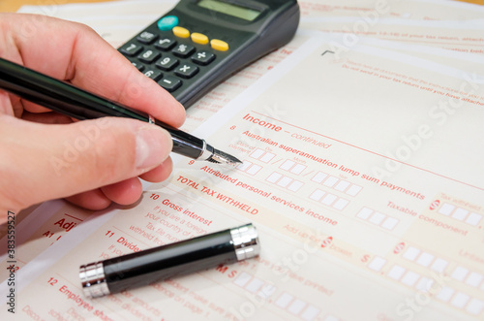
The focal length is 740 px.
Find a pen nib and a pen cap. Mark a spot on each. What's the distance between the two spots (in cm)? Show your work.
Pen nib: pixel (223, 158), depth ≈ 34.2 cm
Pen cap: pixel (245, 241), depth ≈ 29.5 cm
Offset across the image ≈ 3.5 cm
Depth offset = 34.2 − 29.5 = 4.7 cm
Distance = √(offset across the image² + depth offset²) = √(3.5² + 4.7²) = 5.9 cm
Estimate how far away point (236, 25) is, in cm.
42.0
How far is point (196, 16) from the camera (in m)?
0.43
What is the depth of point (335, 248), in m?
0.30
